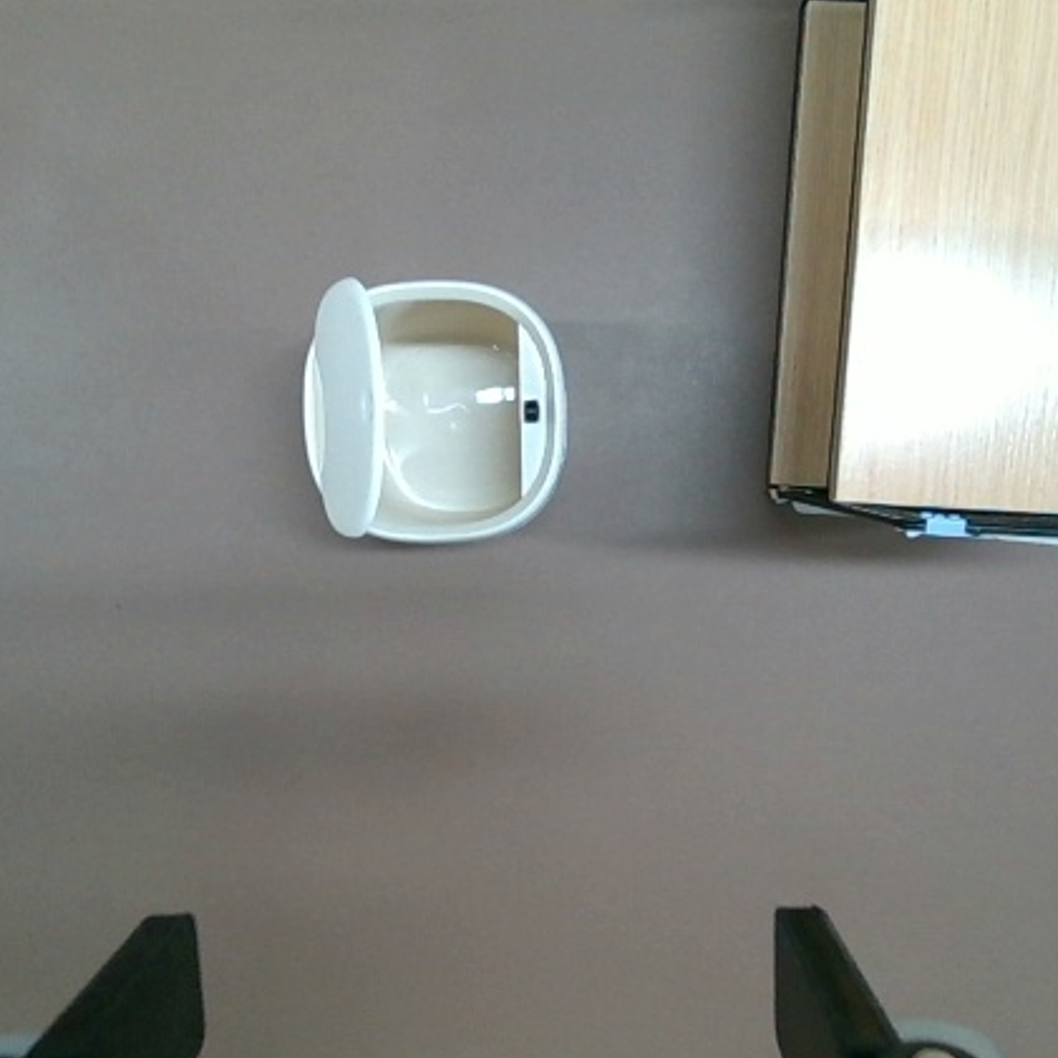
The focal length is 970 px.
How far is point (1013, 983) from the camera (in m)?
0.667
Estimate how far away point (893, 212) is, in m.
0.449
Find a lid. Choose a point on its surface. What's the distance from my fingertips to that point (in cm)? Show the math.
Where the fingertips would meet: pixel (496, 902), depth ≈ 15.5 cm
Lid: pixel (348, 328), depth ≈ 47.8 cm
Forward = object depth - fingertip depth = 47.8 - 15.5 = 32.3 cm
Right of the fingertips ≈ -9.3 cm
Down from the fingertips ≈ -17.2 cm
Total distance = sqrt(forward^2 + right^2 + down^2) = sqrt(32.3^2 + (-9.3)^2 + (-17.2)^2) = 37.8 cm
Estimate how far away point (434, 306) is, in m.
0.498
